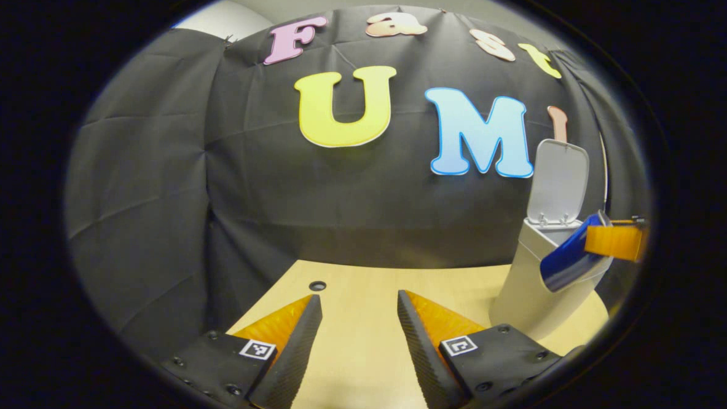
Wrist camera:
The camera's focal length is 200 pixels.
point column 309, row 186 vs the wooden desktop seen at column 356, row 358 closest:
The wooden desktop seen at column 356, row 358
depth of point column 372, row 236:
0.64 m
point column 363, row 307 camera depth:
0.47 m
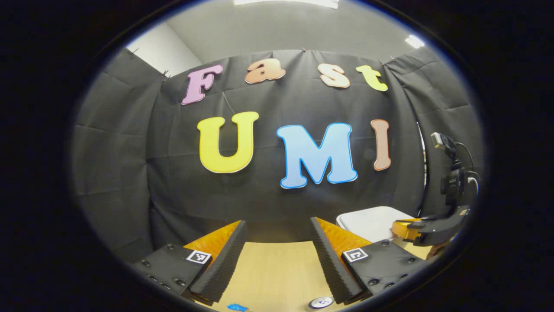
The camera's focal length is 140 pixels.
depth of point column 289, row 134:
0.64 m
point column 370, row 151 camera depth:
0.62 m
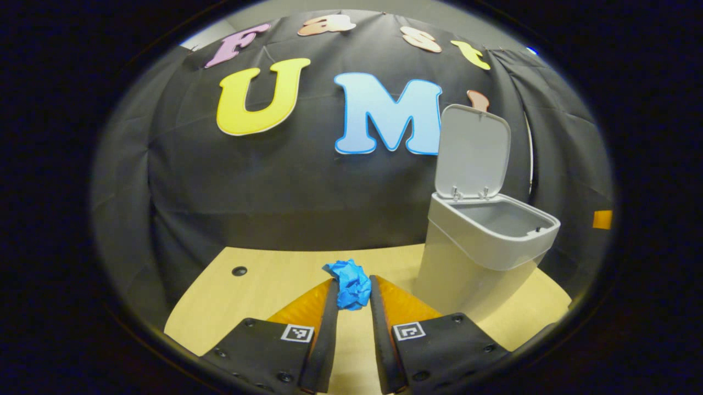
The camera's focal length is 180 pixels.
depth of the worktop seen at column 263, row 280:
0.41 m
the blue crumpled paper seen at column 348, row 282 camera depth:
0.12 m
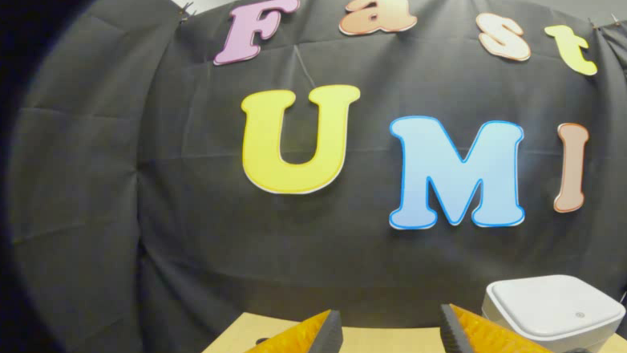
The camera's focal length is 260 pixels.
depth of the black cloth wall seen at column 323, row 246:
0.66 m
point column 517, row 199 camera depth:
0.50 m
